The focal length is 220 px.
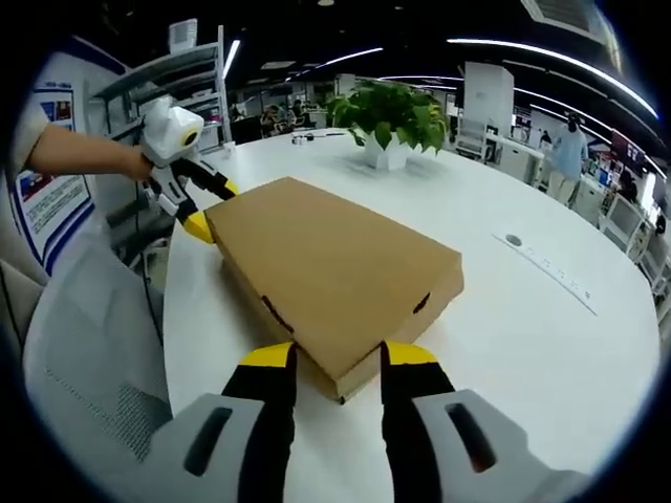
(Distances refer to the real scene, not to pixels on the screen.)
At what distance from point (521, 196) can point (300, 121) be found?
20.262 feet

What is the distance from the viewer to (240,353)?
20.4 centimetres

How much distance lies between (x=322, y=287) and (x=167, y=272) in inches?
12.98

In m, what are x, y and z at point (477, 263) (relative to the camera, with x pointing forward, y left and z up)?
(0.300, -0.224, -0.025)

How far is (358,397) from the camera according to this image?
6.54 inches

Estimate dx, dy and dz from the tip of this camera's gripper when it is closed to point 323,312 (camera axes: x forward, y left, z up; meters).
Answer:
(0.010, 0.020, 0.014)

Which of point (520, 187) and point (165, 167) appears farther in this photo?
point (520, 187)

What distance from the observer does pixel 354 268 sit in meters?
0.167

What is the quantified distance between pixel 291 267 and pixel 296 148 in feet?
3.284

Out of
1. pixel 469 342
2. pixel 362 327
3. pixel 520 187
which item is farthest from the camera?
pixel 520 187

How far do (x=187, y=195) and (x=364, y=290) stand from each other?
243 mm

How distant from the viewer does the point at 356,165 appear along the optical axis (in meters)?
0.708

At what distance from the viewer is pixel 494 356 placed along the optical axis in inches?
6.94

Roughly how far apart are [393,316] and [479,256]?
0.901ft

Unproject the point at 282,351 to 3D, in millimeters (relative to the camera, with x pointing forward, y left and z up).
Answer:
(99, 27, -51)

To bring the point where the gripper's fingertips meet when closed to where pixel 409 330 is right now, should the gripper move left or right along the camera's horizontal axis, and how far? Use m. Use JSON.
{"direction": "right", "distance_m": 0.038}

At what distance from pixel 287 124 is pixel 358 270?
20.337 ft

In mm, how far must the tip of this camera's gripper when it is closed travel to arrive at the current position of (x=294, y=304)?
46

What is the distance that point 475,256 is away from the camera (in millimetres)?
314

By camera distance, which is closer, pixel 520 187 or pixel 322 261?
pixel 322 261

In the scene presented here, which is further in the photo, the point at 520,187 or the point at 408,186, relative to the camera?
the point at 520,187

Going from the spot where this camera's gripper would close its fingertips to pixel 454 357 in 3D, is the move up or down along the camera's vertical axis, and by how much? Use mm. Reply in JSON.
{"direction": "down", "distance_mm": 60}

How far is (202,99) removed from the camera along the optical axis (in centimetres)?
141.9

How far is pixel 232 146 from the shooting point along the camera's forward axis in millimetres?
1026

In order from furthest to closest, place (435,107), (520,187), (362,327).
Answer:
(520,187) > (435,107) > (362,327)

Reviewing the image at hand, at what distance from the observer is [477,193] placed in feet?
1.714

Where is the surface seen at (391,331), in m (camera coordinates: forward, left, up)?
(0.122, -0.033, -0.050)
